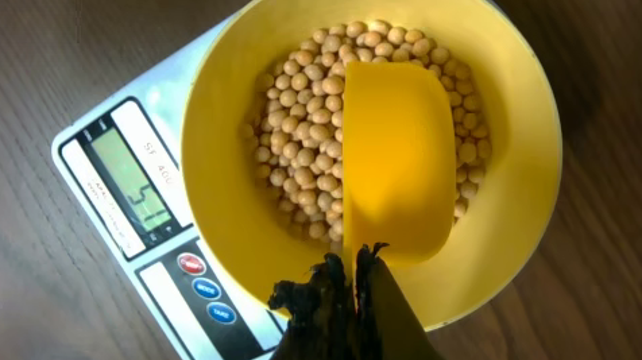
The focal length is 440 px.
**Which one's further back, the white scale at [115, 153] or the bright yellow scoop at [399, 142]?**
My answer is the white scale.

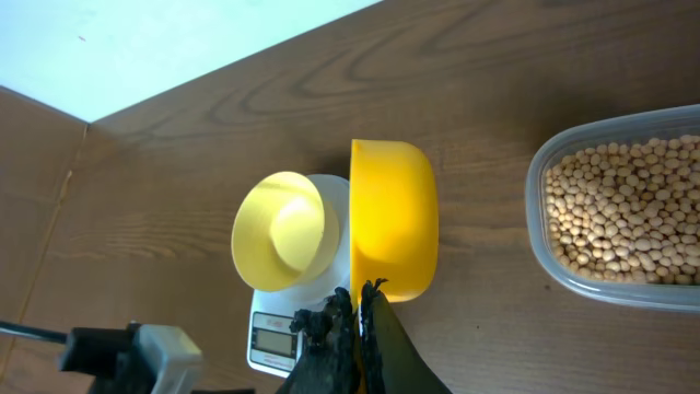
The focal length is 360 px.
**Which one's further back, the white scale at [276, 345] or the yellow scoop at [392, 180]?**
My answer is the white scale.

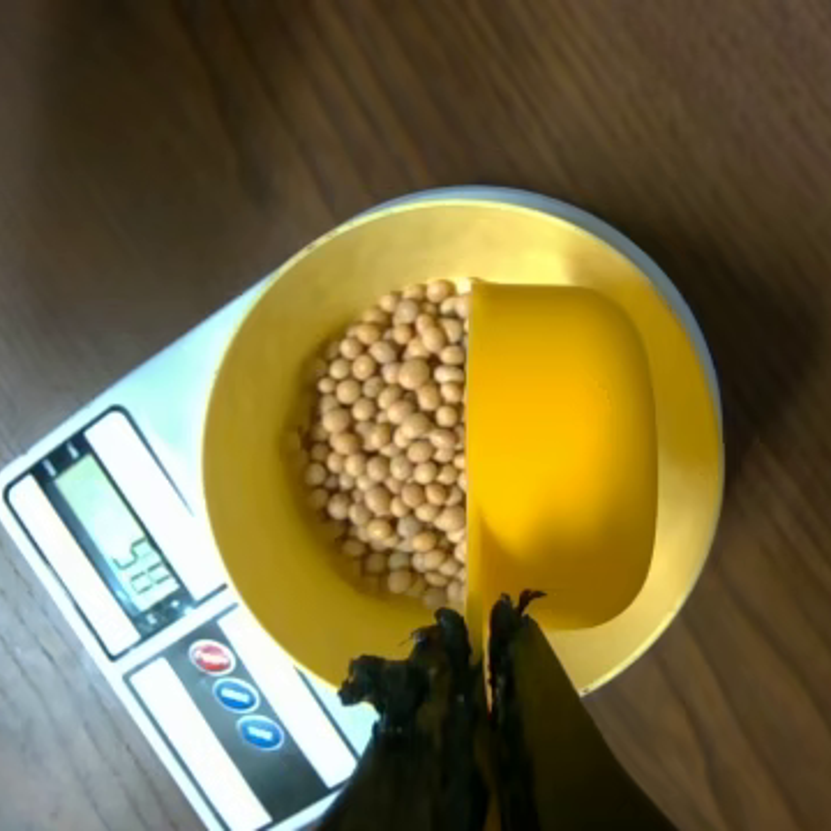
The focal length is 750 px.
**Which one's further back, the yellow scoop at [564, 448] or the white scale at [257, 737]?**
My answer is the white scale.

